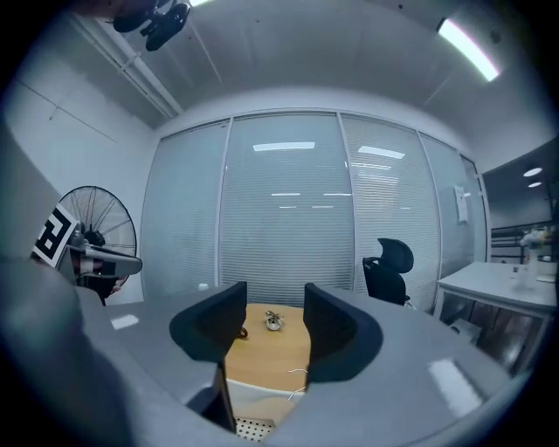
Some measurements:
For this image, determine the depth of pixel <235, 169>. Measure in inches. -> 41.6 in.
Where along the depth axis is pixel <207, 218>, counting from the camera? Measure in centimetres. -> 102.9 cm.
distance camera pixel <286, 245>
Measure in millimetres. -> 936 mm.
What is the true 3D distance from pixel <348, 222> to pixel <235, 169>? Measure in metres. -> 0.998 m.
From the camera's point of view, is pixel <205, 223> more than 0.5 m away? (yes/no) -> Yes.
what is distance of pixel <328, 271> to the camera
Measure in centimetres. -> 88.1 cm.
